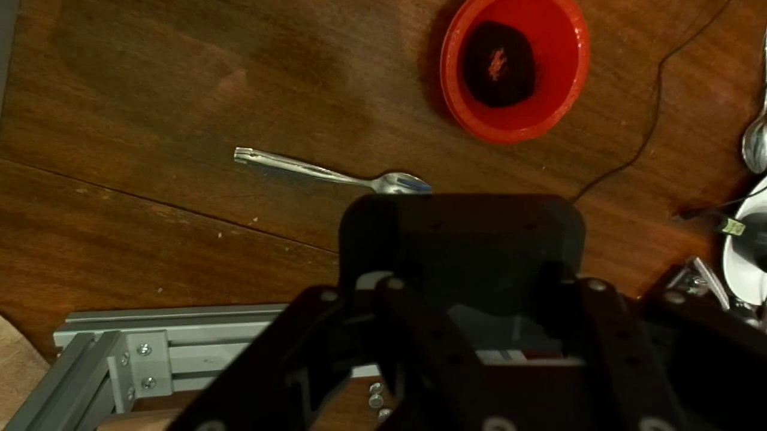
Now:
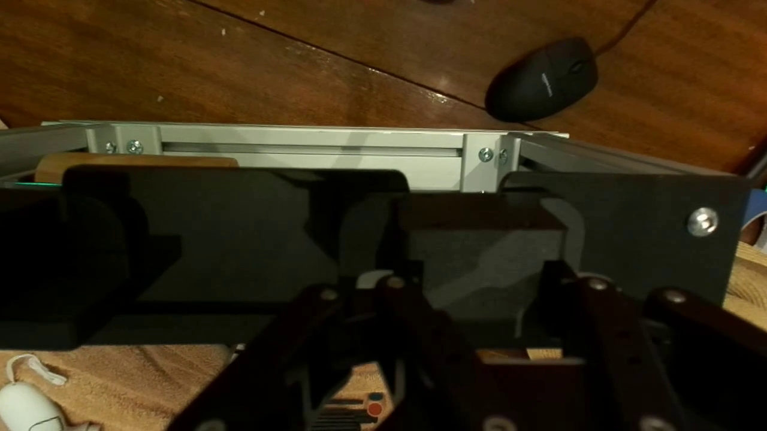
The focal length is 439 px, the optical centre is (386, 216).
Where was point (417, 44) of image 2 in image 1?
hidden
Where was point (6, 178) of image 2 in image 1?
out of view
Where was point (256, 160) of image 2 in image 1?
hidden
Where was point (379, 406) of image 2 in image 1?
out of view
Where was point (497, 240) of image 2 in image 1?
moved
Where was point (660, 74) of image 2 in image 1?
hidden
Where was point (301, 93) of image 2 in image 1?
[288, 278]
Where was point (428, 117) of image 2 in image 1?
hidden
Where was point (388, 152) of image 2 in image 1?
hidden
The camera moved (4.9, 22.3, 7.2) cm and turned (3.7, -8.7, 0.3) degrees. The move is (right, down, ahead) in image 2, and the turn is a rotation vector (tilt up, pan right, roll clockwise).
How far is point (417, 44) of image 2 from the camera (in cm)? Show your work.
Same point in image 1: hidden, so can't triangulate
Depth by eye ~ 42.2 cm
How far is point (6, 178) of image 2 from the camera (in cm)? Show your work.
Same point in image 1: out of view, so can't triangulate
Depth by eye ~ 26.5 cm
